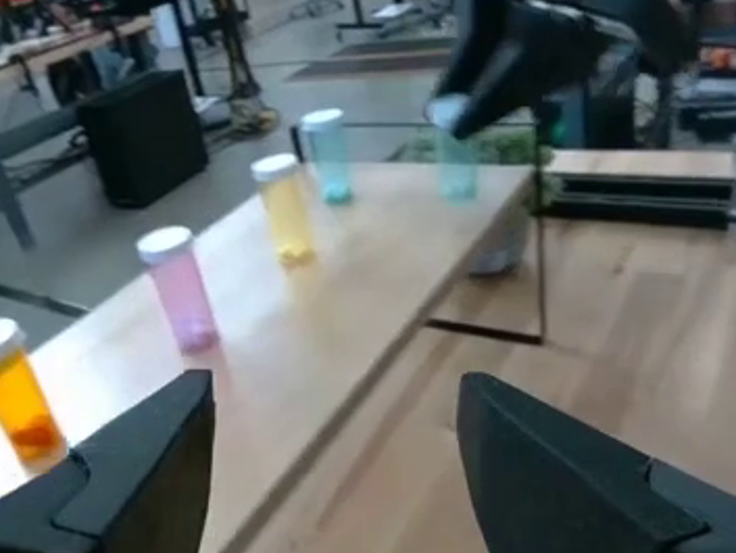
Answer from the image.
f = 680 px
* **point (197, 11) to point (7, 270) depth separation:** 1.8 metres
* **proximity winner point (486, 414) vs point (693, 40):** point (486, 414)
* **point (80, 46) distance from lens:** 3.4 metres
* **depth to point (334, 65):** 5.3 metres
